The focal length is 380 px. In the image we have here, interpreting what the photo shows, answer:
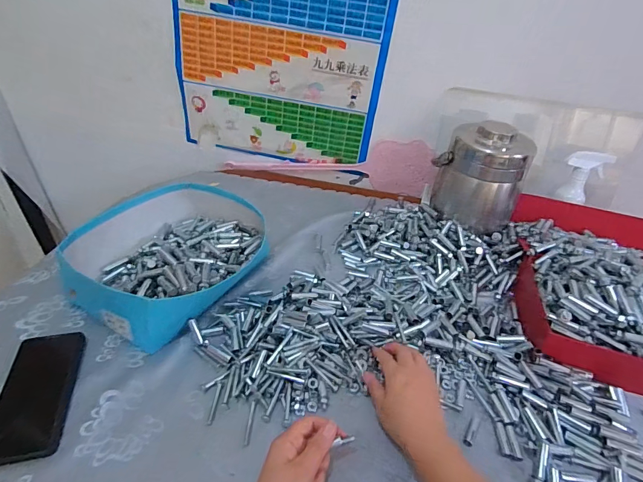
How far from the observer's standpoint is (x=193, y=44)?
0.846m

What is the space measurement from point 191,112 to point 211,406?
2.371 ft

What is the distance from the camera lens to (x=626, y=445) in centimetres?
47.0

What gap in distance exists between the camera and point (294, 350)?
1.718 feet

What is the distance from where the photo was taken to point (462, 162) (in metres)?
0.722

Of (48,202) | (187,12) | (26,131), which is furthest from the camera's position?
(48,202)

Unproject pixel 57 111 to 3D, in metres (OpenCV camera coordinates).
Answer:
(-0.735, -0.361, 1.072)

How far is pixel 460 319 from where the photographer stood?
606 mm

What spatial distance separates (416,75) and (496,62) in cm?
16.5

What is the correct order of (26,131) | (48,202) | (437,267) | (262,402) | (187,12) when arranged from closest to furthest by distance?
(262,402) < (437,267) < (187,12) < (26,131) < (48,202)

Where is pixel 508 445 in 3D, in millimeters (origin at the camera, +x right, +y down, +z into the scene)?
(228, 249, 468)

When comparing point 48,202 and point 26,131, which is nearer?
point 26,131

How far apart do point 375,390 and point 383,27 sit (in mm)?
674

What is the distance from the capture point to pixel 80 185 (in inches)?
48.49

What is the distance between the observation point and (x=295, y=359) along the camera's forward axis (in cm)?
51.6

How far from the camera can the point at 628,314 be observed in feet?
1.693

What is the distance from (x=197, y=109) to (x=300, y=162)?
27.8 centimetres

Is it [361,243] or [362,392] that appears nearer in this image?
[362,392]

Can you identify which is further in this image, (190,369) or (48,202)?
(48,202)

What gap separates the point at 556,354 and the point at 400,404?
11.49 inches

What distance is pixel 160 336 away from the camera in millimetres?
532

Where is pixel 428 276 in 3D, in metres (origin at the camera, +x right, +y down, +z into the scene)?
(0.194, 0.064, 0.696)

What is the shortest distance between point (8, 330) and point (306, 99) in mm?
685
